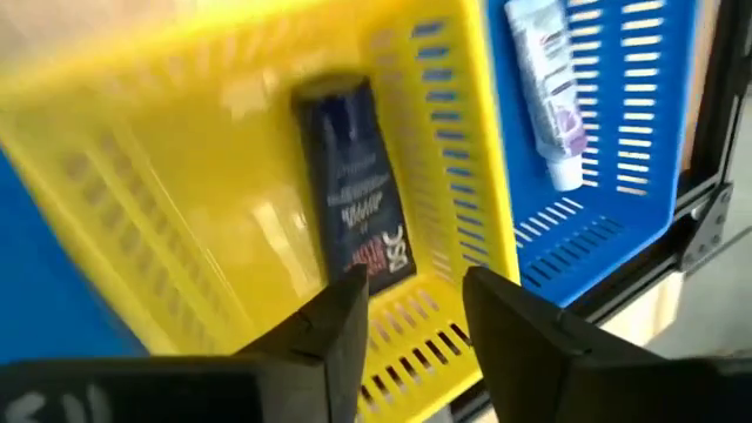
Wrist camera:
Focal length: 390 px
Q1. Which direction in the camera image, right or left, would you advise sending the gripper so it ends up nearer the white tube?
(A) left
(B) right
A1. B

Q2. If a cloth is pulled across the picture starting from the right edge, which gets covered first: the white tube or the dark oblong packet located at (351, 193)?
(A) the white tube
(B) the dark oblong packet
A2. A

Q3. If you crop this photo from the top edge downward, is the dark oblong packet located at (351, 193) the last of the two to be cut away, compared with the white tube?
(A) no
(B) yes
A3. B

